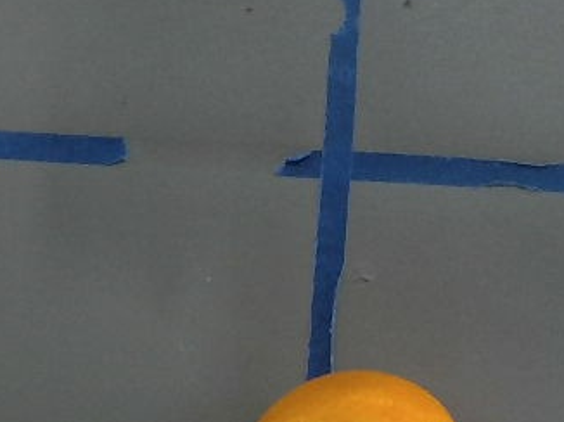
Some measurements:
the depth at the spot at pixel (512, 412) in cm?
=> Roughly 26.0 cm from the viewpoint.
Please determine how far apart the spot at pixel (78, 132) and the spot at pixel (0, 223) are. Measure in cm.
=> Best guess: 4.1 cm.
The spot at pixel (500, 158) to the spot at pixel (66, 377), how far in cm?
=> The distance is about 16.3 cm.
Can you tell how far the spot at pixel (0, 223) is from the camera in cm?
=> 28.1 cm from the camera.
